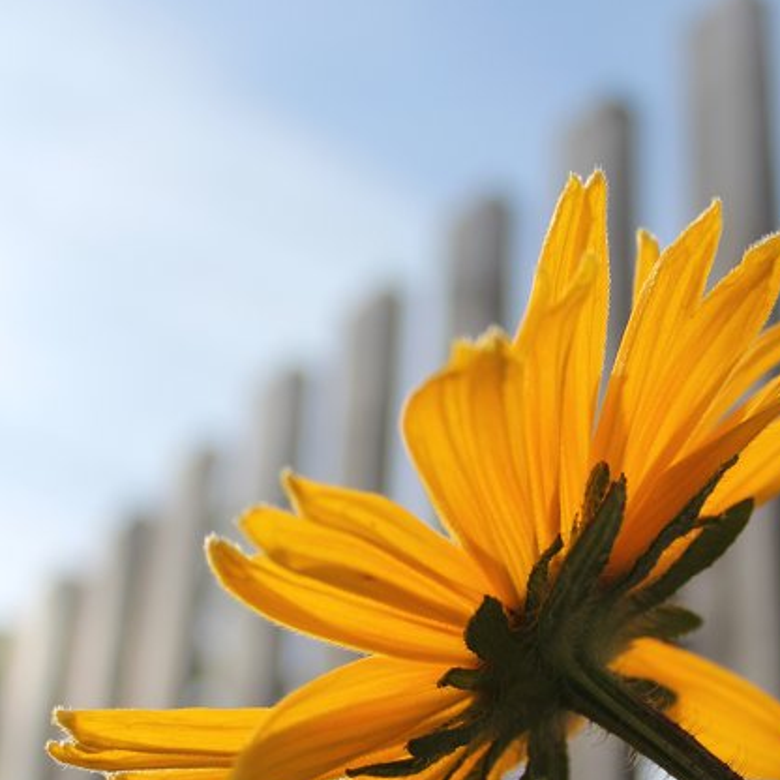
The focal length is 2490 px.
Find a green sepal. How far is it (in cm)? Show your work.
Position in the image: (589, 548)
Edge pixels: (555, 617), (621, 479)
Size in the image = √((621 − 555)² + (617 − 479)²) = 153 px
Physical size ≈ 1.4 cm
Distance from the camera = focal length × physical size ÷ size in the image = 2490 × 1.4 ÷ 153 = 22.8 cm
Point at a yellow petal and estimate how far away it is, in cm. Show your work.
Position in the image: (565, 355)
Edge pixels: (546, 542), (580, 182)
Size in the image = √((580 − 546)² + (542 − 182)²) = 362 px
Physical size ≈ 3.2 cm
Distance from the camera = focal length × physical size ÷ size in the image = 2490 × 3.2 ÷ 362 = 22.0 cm
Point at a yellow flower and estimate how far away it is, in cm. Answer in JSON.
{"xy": [507, 593], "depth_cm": 22.7}
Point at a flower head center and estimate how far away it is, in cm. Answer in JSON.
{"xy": [561, 651], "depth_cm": 22.3}
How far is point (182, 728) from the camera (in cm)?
22.2
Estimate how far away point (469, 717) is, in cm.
22.6
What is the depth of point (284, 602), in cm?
22.4
